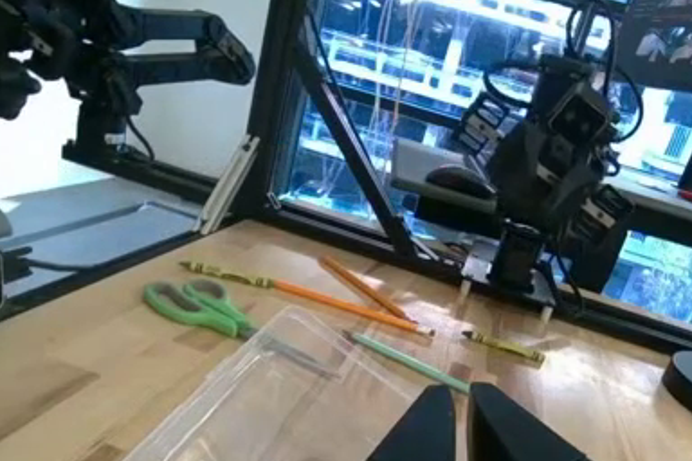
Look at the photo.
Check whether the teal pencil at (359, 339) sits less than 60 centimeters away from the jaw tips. Yes.
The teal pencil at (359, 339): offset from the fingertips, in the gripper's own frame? Left by 5.0 centimeters, down by 15.8 centimeters, forward by 39.3 centimeters.
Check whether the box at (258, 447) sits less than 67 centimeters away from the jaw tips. Yes.
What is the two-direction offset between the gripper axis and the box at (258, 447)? Left by 10.0 centimeters, down by 15.3 centimeters.
